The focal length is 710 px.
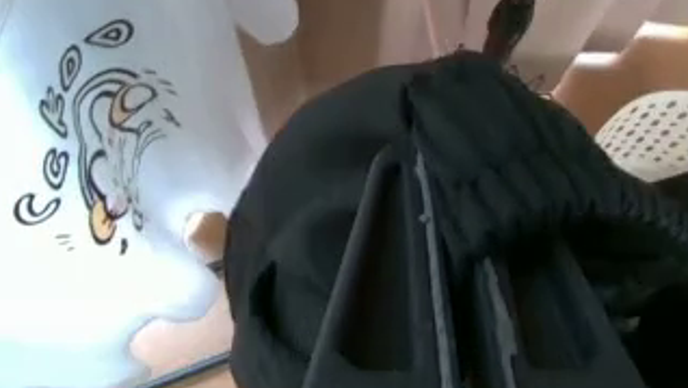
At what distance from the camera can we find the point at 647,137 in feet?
4.240

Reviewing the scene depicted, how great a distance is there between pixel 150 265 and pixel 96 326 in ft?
0.309

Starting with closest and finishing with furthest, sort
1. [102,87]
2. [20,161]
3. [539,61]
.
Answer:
[20,161] < [102,87] < [539,61]

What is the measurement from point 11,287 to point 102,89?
167 mm

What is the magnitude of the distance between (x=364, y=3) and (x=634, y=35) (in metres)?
0.790

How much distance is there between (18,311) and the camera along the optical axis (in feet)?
1.903

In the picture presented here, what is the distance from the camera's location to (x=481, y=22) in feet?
3.641

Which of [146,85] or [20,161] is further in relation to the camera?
[146,85]

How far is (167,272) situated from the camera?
78.8 centimetres

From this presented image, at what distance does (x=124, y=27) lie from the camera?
52.1 cm

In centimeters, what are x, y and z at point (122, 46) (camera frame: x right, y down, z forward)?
(-16.5, -11.1, 54.3)

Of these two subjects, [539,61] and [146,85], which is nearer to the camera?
[146,85]

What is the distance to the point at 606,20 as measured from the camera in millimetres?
1325

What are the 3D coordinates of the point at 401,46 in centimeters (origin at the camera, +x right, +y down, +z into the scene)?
(9.2, -22.8, 109.2)

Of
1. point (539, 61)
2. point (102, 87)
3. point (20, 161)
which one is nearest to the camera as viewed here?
point (20, 161)

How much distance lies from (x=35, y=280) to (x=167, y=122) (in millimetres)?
202

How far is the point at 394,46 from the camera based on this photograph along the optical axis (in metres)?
1.080

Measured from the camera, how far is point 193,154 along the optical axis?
0.771 m

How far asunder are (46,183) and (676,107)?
105.6 cm

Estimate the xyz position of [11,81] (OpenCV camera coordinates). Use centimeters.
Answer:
(-19.6, -6.7, 43.3)

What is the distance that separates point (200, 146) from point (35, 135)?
27.8 cm

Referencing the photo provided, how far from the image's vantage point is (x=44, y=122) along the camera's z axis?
0.478m
